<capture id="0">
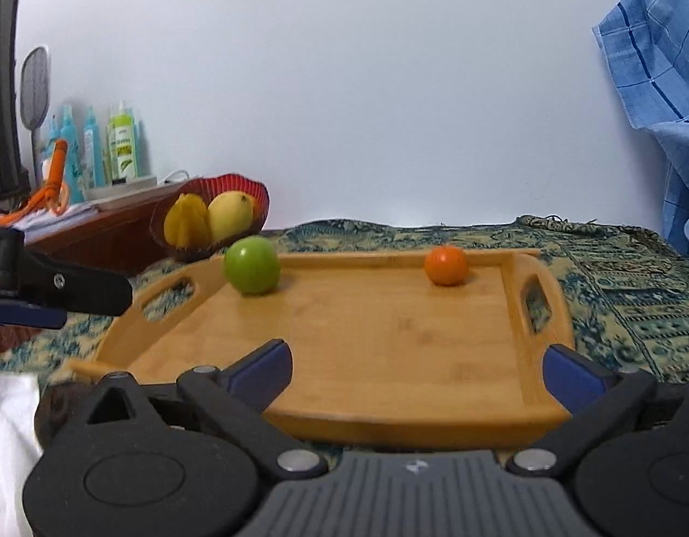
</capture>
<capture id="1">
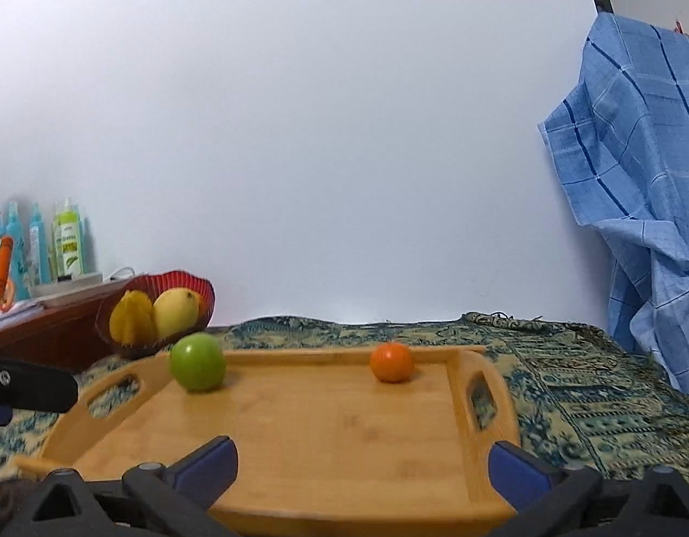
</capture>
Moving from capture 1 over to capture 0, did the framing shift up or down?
Down

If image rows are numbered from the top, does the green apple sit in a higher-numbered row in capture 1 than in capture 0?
Yes

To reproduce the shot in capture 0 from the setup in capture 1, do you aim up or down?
Down

